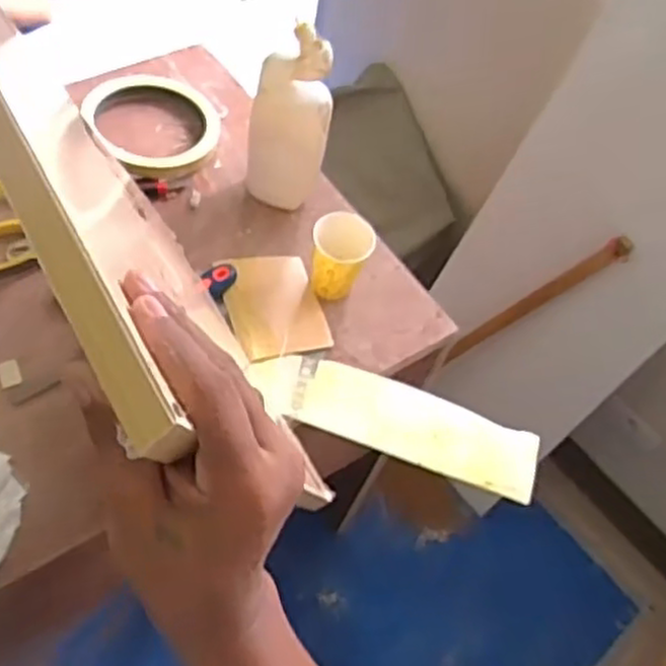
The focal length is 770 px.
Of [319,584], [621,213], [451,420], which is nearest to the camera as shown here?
[451,420]

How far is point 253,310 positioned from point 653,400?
0.863 metres

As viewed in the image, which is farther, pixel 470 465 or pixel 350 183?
pixel 350 183

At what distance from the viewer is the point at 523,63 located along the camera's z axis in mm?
1504

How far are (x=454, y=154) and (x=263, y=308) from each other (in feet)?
2.947

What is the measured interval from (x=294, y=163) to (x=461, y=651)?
1.003m

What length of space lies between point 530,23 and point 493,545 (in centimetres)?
99.2

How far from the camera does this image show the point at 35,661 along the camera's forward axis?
51.16 inches

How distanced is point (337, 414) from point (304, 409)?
0.120 ft

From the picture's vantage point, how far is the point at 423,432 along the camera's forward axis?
885 millimetres

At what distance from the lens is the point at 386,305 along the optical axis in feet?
3.134

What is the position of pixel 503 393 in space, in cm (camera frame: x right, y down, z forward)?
(31.4, 11.3, 153.7)

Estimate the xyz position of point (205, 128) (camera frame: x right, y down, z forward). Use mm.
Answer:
(-182, -286, 1049)

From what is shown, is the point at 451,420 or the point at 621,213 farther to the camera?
the point at 621,213

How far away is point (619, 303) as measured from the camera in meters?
1.356

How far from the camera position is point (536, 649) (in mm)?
1512

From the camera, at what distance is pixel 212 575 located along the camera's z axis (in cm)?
30.4

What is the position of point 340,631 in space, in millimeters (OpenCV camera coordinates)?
(3, 553, 1471)

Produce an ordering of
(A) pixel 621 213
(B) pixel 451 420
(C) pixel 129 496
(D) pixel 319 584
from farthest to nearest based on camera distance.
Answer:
(D) pixel 319 584 > (A) pixel 621 213 > (B) pixel 451 420 > (C) pixel 129 496

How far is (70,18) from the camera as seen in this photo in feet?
5.565

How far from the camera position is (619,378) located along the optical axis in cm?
141.6

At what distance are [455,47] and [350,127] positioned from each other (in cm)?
26.4
